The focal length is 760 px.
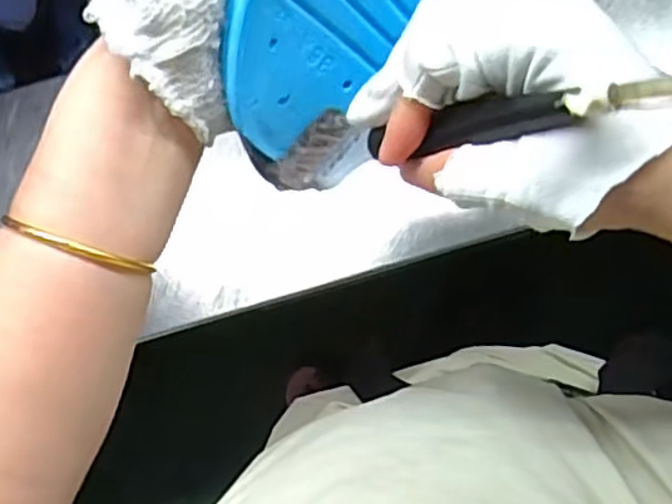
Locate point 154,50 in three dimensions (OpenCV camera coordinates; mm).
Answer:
(-63, -71, 294)

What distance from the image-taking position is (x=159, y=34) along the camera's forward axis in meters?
0.290

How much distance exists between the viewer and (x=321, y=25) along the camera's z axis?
1.033 feet

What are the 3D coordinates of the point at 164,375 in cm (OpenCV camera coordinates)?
(-21.2, 16.1, 99.1)

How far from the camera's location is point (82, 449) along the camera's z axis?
0.330 meters

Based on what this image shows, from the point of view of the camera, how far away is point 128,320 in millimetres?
333

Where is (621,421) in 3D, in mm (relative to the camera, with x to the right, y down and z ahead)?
(130, 77, 326)

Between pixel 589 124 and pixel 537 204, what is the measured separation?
30 millimetres

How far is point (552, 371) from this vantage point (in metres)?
0.457

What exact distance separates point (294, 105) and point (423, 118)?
7.4cm

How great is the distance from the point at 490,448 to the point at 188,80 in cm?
17.8

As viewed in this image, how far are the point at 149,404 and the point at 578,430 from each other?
0.769 metres

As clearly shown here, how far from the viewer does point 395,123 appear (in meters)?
0.277

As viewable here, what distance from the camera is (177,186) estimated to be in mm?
329

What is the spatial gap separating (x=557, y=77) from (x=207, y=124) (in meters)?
0.140

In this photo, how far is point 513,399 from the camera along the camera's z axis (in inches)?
12.53

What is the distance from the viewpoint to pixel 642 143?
232 mm
